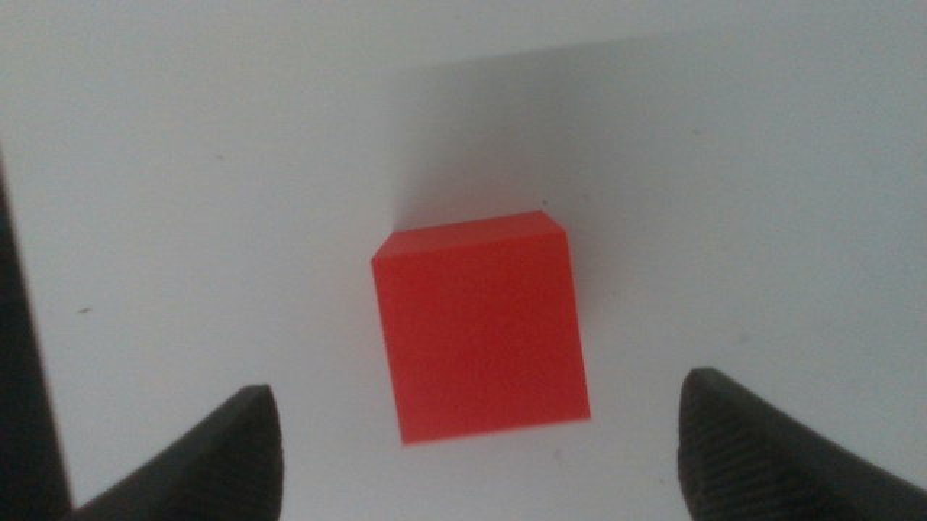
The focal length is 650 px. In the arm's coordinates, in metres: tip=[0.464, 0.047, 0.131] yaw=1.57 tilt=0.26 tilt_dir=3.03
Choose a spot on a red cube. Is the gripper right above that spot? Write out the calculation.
Red cube: at (474, 277)
Going straight down, the gripper lands at: (474, 367)
Offset right in the picture ~ 0.000 m
Offset up in the picture ~ 0.023 m
Picture right, in the arm's axes = (cos(yaw), sin(yaw)) = (cos(1.57), sin(1.57)) = (0.001, 1.000)
Picture up, in the arm's axes = (-sin(yaw), cos(yaw)) = (-1.000, 0.001)
Move = offset right * picture right + offset up * picture up = 0.000 * (0.001, 1.000) + 0.023 * (-1.000, 0.001) = (-0.023, 0.000) m
Target = tip + move = (0.464, 0.047) + (-0.023, 0.000) = (0.441, 0.047) m
Distance to move = sqrt((-0.023)**2 + 0.000**2) = 0.023 m
Lined up (within 0.02 m)? 0.023 >= 0.02, so no
